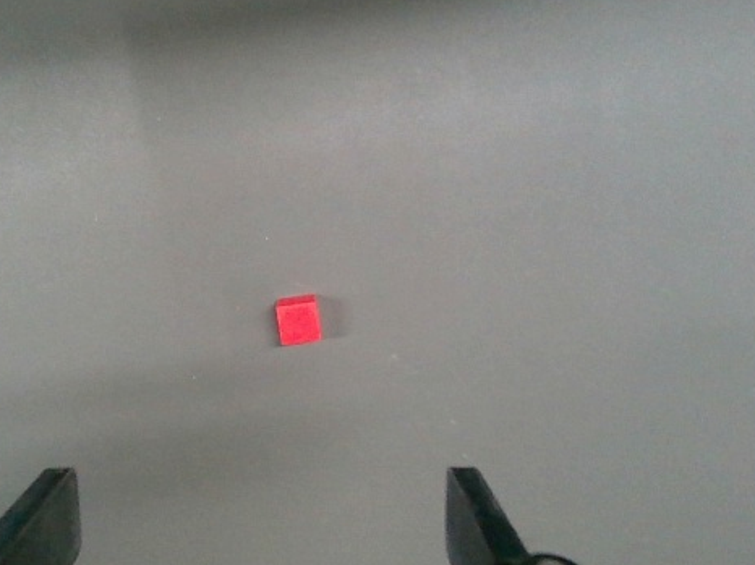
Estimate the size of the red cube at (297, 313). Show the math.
Real span ≈ 4.5 cm
Edge pixels: (295, 296), (302, 344)
Apparent span = √((302 - 295)² + (344 - 296)²) = 49 px
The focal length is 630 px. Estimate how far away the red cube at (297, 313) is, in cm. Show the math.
Depth = focal length × real span / apparent span = 630 × 4.5 / 49 = 57.9 cm
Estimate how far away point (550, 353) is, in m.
0.597
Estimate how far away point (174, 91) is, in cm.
56.6
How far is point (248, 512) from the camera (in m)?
0.623
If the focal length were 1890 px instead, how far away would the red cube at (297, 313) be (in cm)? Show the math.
Depth = focal length × real span / apparent span = 1890 × 4.5 / 49 = 173.6 cm
